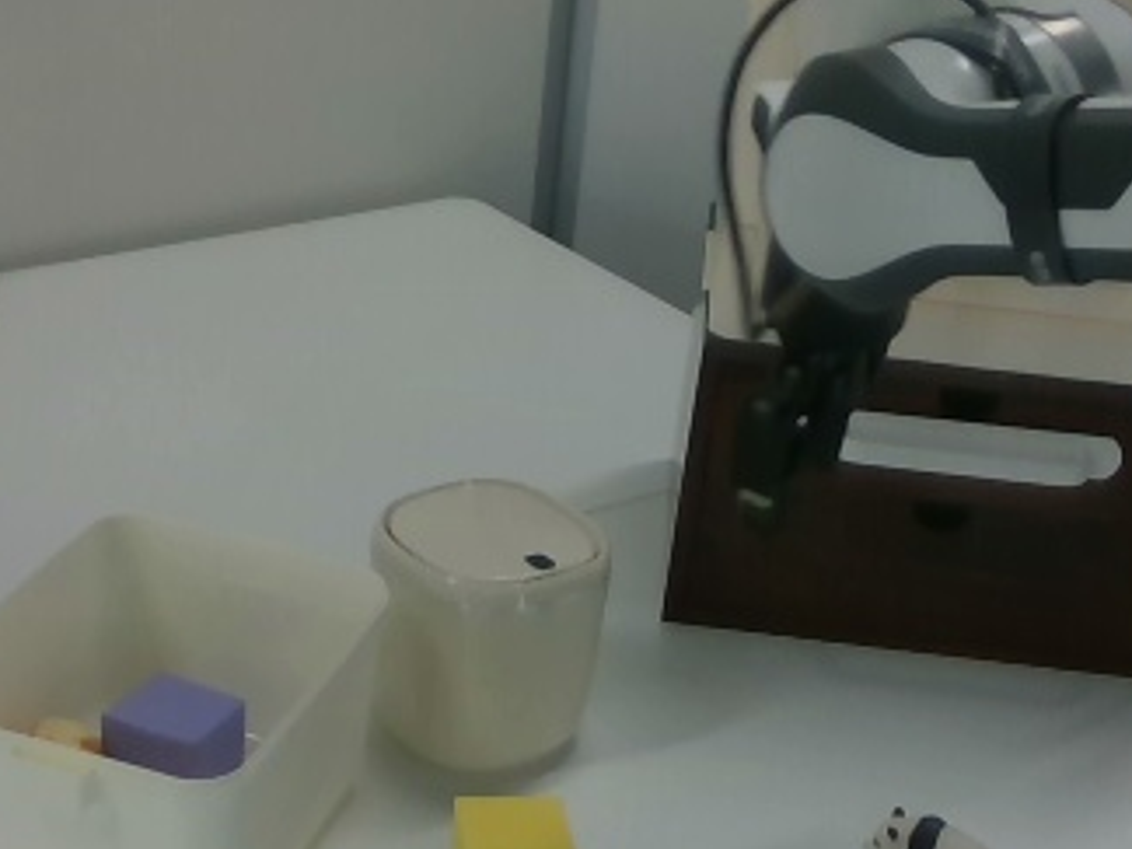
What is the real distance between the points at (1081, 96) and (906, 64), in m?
0.075
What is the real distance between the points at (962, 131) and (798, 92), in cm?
8.7
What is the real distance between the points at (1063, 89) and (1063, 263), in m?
0.111
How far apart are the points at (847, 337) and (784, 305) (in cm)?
3.4
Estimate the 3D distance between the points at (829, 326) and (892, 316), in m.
0.031
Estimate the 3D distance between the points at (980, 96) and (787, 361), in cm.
23.6
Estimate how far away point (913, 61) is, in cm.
83.1
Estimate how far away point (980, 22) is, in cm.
86.1
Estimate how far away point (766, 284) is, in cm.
103.9
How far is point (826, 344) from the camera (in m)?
1.029
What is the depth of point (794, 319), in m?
1.029
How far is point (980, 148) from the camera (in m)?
0.777
